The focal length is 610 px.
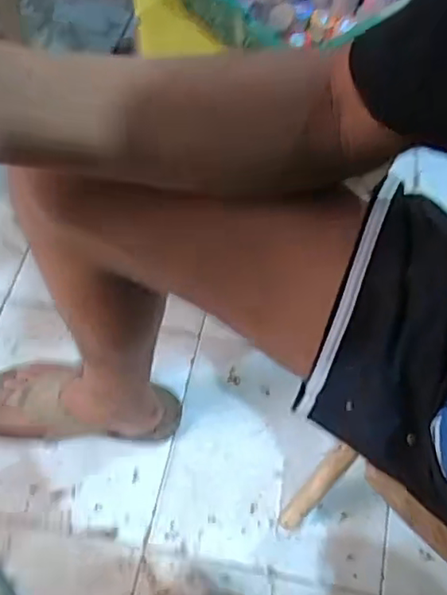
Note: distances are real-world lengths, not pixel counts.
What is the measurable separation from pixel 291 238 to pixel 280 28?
342 millimetres

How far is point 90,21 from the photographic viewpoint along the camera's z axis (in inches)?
47.31

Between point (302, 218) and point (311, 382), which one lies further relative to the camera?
point (311, 382)

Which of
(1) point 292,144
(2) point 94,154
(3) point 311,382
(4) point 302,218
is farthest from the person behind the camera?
(3) point 311,382

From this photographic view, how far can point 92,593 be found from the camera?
0.737 m

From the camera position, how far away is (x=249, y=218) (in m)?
0.388

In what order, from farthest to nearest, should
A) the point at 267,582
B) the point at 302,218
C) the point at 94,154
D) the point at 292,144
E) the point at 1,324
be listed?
the point at 1,324 > the point at 267,582 > the point at 302,218 > the point at 292,144 > the point at 94,154

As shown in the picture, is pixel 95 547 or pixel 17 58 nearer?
pixel 17 58

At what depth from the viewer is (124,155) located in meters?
0.330

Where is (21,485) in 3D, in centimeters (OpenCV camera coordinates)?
(-26.0, 24.4, 79.7)

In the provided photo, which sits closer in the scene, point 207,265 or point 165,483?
point 207,265

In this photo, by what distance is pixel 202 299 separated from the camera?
441 mm

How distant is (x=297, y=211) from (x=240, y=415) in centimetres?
50.0

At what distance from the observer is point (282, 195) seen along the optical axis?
385 millimetres

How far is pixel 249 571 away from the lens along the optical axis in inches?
29.60

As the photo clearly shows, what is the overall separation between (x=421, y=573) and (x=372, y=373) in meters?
0.460

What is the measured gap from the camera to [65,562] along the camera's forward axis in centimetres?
75.6

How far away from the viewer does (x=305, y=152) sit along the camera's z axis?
370 millimetres

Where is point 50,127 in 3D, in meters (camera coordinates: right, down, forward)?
(-0.085, -0.084, 0.304)

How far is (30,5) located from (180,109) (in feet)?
3.755

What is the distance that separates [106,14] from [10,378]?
0.740 metres

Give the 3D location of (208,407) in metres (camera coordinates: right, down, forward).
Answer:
(-0.020, 0.154, 0.847)

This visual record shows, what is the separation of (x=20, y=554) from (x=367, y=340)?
1.849ft
